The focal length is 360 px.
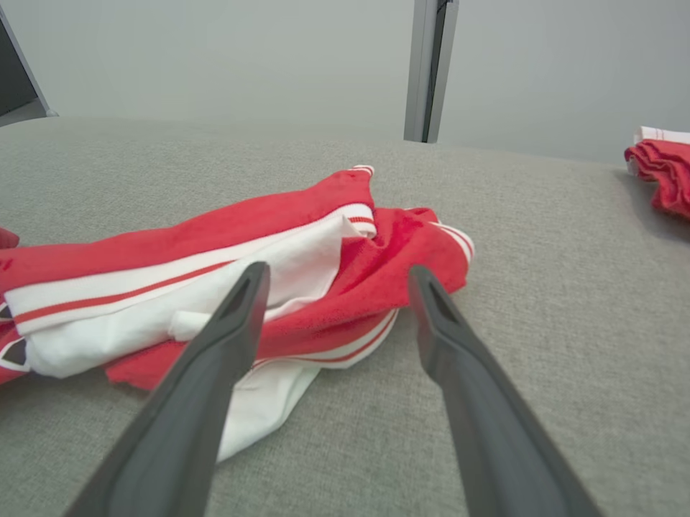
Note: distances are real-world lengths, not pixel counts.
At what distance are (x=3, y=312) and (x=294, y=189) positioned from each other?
0.626 feet

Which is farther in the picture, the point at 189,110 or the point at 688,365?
the point at 189,110

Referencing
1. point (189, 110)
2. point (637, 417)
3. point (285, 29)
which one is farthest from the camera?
point (189, 110)

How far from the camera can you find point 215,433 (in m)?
0.068

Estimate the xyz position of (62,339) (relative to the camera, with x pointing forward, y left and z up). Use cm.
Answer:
(13.2, 11.0, -3.1)

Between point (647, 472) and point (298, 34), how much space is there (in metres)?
0.696

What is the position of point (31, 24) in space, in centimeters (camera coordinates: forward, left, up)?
(76.1, 72.9, 54.4)

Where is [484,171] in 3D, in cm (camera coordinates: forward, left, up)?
(31.2, -12.4, 7.7)

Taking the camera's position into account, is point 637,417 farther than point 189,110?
No

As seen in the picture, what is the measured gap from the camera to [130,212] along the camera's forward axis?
26.1cm

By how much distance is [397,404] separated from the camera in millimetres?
151

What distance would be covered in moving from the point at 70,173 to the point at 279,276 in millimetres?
304

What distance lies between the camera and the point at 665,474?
12.7 cm

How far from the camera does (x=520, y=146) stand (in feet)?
1.979

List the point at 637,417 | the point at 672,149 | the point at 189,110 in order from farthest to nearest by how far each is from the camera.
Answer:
the point at 189,110, the point at 672,149, the point at 637,417

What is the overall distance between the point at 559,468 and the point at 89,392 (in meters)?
0.188

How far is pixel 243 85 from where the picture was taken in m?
0.694

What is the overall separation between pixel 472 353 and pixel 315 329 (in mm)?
76

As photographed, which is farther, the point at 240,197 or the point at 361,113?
the point at 361,113

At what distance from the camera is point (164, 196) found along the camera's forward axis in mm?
278

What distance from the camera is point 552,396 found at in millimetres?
151

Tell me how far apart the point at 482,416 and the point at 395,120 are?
0.647 meters

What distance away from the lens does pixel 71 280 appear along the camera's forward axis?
0.142 meters
